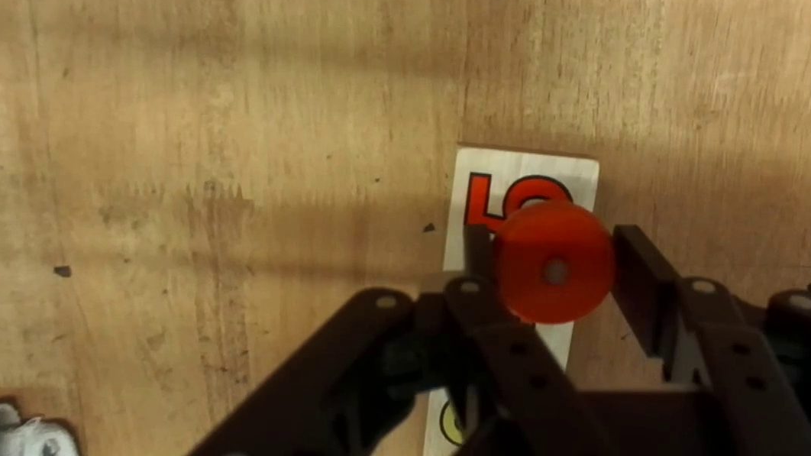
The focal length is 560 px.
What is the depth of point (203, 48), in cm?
20.1
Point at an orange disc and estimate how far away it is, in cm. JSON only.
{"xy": [553, 244], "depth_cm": 16.9}
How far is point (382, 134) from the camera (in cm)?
21.1
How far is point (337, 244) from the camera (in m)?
0.220
